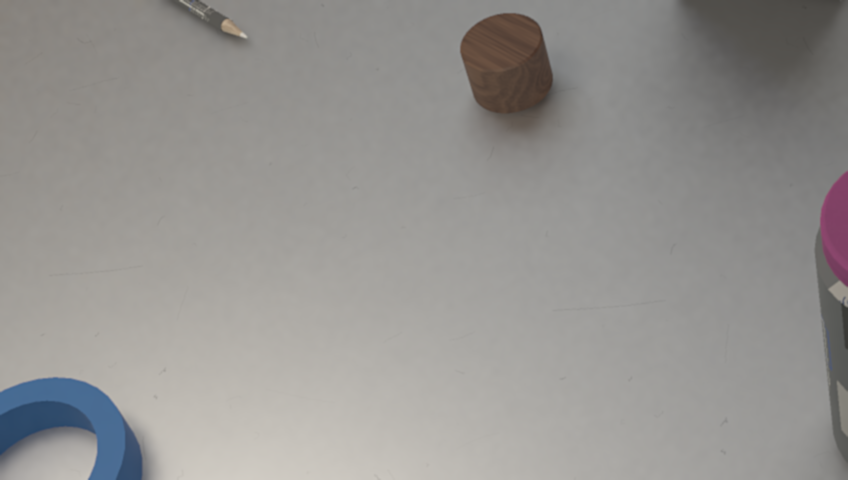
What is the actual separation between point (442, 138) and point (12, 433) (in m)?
0.283

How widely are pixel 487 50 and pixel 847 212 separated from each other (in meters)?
0.321

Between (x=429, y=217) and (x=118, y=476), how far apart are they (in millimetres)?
218

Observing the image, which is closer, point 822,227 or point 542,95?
point 822,227

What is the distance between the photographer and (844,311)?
647mm

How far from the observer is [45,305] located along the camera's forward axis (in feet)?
3.049

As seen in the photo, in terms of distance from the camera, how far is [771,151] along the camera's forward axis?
2.870ft

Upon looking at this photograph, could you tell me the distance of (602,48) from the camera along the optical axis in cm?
95.5

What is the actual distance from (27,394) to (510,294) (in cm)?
25.3

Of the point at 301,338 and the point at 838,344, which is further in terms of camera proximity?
the point at 301,338

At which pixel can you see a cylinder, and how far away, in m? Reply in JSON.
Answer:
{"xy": [506, 62], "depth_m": 0.915}

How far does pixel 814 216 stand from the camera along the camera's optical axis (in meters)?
0.840

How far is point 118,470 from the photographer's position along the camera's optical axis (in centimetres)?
81.2

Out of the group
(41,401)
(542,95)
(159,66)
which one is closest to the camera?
(41,401)

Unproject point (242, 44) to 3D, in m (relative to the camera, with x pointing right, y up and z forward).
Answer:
(-0.112, 0.121, 1.034)

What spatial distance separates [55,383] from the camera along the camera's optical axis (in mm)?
858

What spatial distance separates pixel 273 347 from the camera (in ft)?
2.855

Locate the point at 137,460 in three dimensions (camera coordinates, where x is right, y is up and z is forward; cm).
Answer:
(-14.3, -11.0, 83.4)
